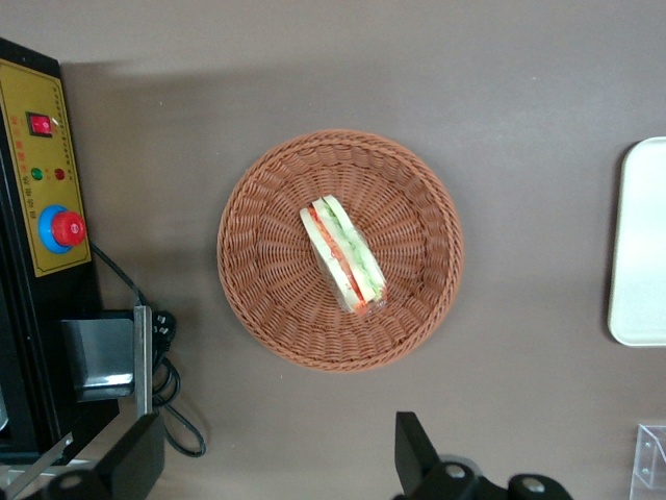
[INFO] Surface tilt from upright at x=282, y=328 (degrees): 36
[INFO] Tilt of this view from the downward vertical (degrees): 10
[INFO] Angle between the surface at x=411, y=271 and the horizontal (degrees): 5
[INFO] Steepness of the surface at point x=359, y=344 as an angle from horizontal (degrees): 51
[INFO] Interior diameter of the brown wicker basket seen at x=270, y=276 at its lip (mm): 275
